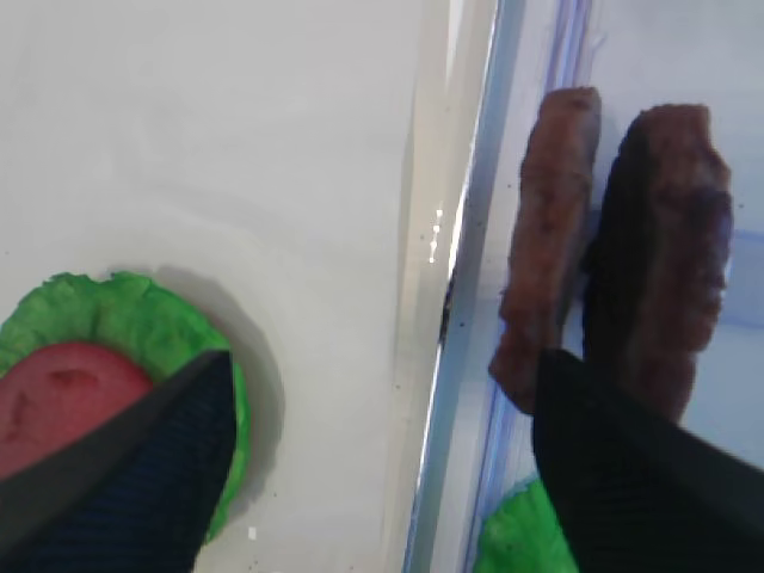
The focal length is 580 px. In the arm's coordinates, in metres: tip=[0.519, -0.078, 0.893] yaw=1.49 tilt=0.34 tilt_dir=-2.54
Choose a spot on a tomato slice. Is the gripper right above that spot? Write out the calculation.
Tomato slice: pixel (67, 387)
Spot straight below the gripper: (440, 301)
Gap right in the picture ≈ -0.142 m
Gap up in the picture ≈ -0.034 m
Picture right, in the arm's axes = (cos(yaw), sin(yaw)) = (cos(1.49), sin(1.49)) = (0.081, 0.997)
Picture up, in the arm's axes = (-sin(yaw), cos(yaw)) = (-0.997, 0.081)
Move = gap right × picture right + gap up × picture up = -0.142 × (0.081, 0.997) + (-0.034) × (-0.997, 0.081) = (0.022, -0.144) m
Target = tip + move = (0.519, -0.078) + (0.022, -0.144) = (0.541, -0.222) m
Distance to move = √(0.022² + (-0.144)²) = 0.146 m
Lined up (within 0.02 m)? 0.146 ≥ 0.02, so no
